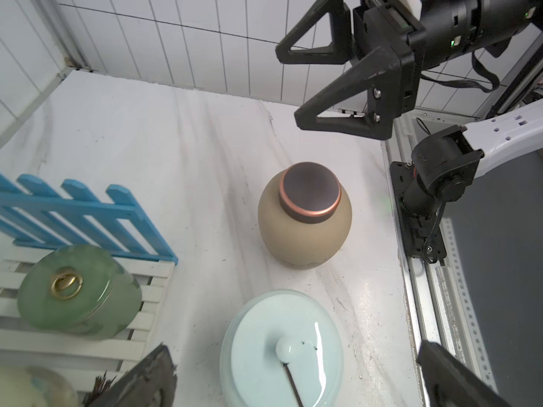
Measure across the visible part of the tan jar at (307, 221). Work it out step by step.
Physical span ≈ 11.2 cm
Edges: (279, 172), (328, 258)
Span in pixels = √((328 - 279)² + (258 - 172)²) = 99 px
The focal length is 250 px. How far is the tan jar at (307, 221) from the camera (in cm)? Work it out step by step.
Distance = focal length · physical span / span in pixels = 250 · 11.2 / 99 = 28.3 cm
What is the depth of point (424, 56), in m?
0.189
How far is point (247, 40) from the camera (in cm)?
53.7
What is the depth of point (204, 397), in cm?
29.2
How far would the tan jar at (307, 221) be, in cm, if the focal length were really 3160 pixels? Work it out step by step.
Distance = focal length · physical span / span in pixels = 3160 · 11.2 / 99 = 357.5 cm
